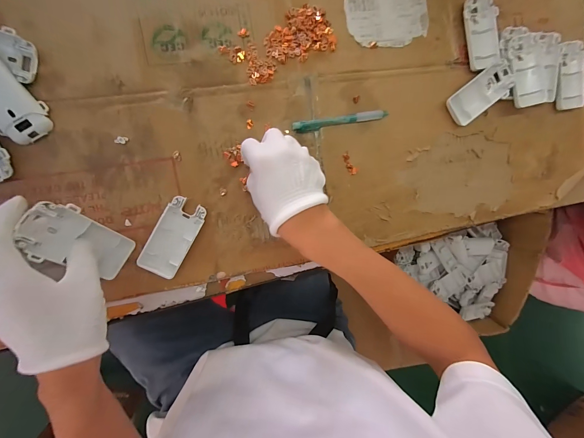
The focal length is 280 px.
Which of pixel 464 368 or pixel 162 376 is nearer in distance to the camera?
pixel 464 368

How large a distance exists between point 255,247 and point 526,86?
1.436ft

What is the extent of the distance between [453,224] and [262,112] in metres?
0.321

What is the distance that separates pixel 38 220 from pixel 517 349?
1799 millimetres

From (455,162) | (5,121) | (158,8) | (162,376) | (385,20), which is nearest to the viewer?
(5,121)

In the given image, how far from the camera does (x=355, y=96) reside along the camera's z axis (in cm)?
36.6

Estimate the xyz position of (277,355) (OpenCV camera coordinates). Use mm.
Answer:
(-20, 184, 374)

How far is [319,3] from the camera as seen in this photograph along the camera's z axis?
0.348m

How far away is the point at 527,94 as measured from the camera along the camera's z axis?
1.260 feet

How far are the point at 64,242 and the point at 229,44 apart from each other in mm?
277

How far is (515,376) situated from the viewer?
4.165ft

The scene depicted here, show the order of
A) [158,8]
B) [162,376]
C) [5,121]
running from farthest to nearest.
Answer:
[162,376]
[158,8]
[5,121]

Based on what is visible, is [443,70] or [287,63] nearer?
[287,63]

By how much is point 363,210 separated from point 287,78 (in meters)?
0.199

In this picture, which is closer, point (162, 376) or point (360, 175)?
point (360, 175)

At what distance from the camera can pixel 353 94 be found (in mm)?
366

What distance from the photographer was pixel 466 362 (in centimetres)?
28.6

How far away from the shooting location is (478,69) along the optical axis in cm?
38.4

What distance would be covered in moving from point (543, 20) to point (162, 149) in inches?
22.45

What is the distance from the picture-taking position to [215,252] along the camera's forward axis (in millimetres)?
355

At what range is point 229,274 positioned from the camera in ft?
1.178

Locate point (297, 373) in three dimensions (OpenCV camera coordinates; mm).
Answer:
(7, 192, 345)

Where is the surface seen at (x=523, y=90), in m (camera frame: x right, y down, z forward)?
(0.324, -0.181, 0.389)
